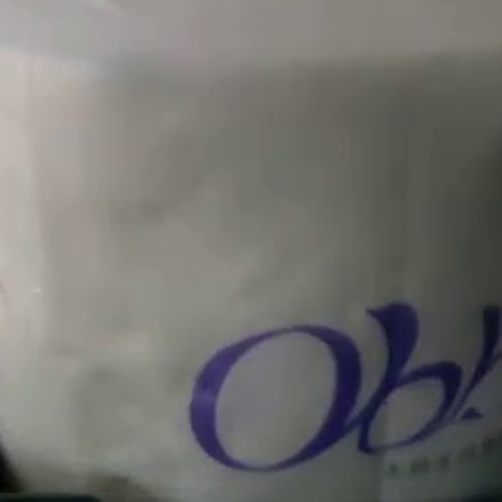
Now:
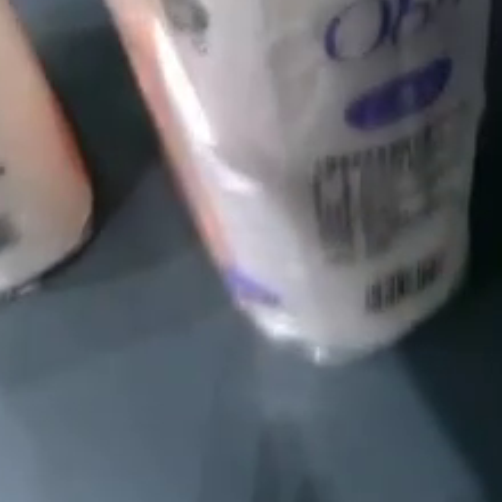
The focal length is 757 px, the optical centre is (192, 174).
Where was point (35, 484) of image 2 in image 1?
out of view
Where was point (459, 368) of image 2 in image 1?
out of view
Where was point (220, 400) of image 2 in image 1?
out of view
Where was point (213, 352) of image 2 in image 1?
out of view
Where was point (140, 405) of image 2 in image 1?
out of view
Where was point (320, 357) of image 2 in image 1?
out of view
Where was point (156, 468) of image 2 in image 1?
out of view
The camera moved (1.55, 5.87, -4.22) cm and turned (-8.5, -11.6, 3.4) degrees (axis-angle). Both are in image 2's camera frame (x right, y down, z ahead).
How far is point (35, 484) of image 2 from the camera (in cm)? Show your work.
Same point in image 1: out of view, so can't triangulate
Depth by eye ≈ 21.2 cm
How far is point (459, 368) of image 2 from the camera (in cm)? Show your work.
Same point in image 1: out of view, so can't triangulate
Depth by eye ≈ 21.7 cm
